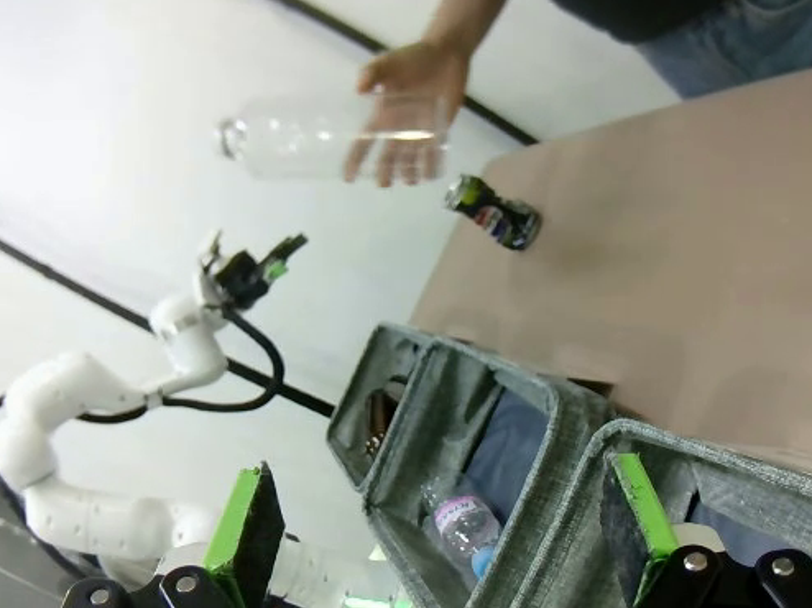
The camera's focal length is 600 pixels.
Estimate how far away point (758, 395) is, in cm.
36.5
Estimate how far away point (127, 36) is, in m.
1.461
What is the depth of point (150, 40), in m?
1.493
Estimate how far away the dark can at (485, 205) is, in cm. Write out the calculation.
True size ≈ 12.9 cm
Endpoints: (456, 186), (534, 238)
Apparent size = √((534 − 456)² + (238 − 186)²) = 94 px
Distance = focal length × true size ÷ apparent size = 600 × 12.9 ÷ 94 = 82.3 cm
